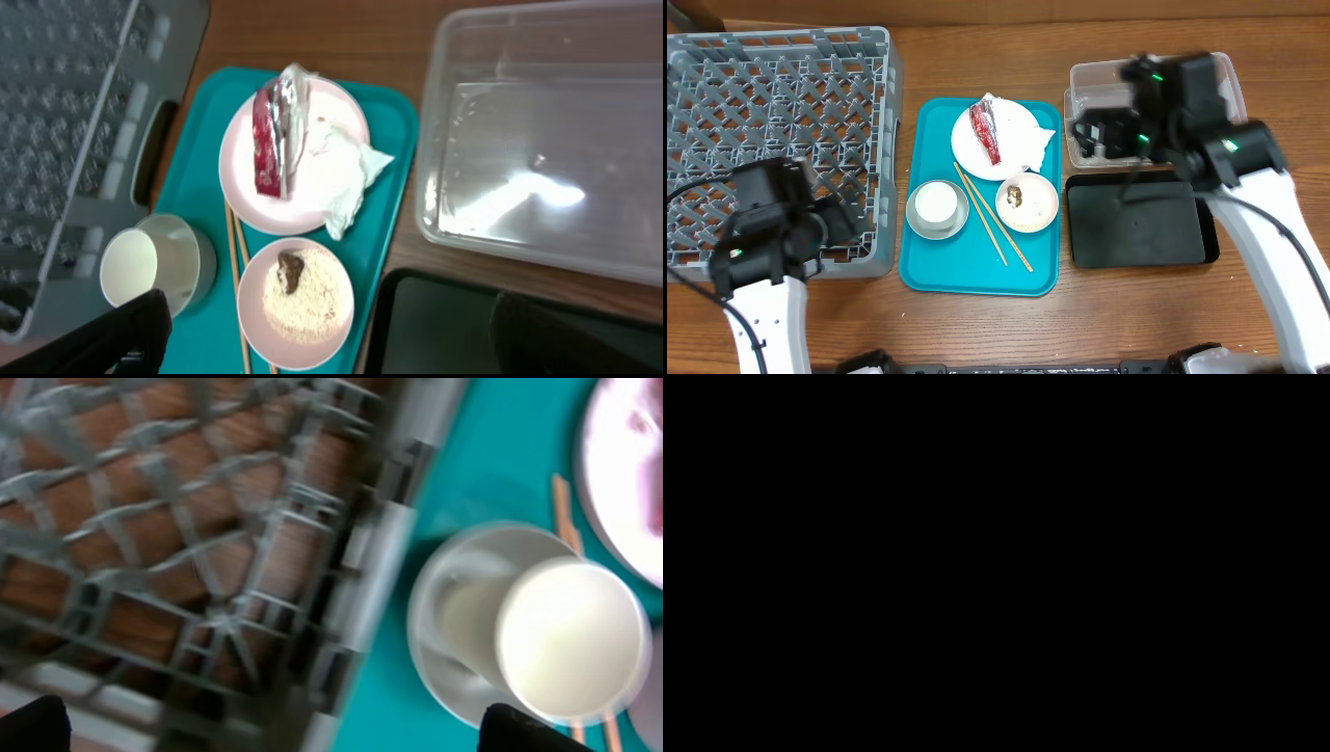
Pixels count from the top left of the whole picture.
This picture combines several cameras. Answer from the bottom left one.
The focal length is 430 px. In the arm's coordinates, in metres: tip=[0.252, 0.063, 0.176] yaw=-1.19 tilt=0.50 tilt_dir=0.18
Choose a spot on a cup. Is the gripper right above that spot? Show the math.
Cup: pixel (575, 640)
Going straight down, the gripper lands at: (244, 630)
Gap right in the image ≈ 0.156 m
Gap up in the image ≈ 0.004 m
Image right, in the arm's axes = (cos(yaw), sin(yaw)) = (cos(-1.19), sin(-1.19)) = (0.372, -0.928)
Image up, in the arm's axes = (-sin(yaw), cos(yaw)) = (0.928, 0.372)
Move = gap right × image right + gap up × image up = 0.156 × (0.372, -0.928) + 0.004 × (0.928, 0.372) = (0.062, -0.143) m
New position = tip + move = (0.252, 0.063) + (0.062, -0.143) = (0.314, -0.080) m
Distance to move = √(0.062² + (-0.143)²) = 0.156 m
Lined up (within 0.02 m)? 0.156 ≥ 0.02, so no
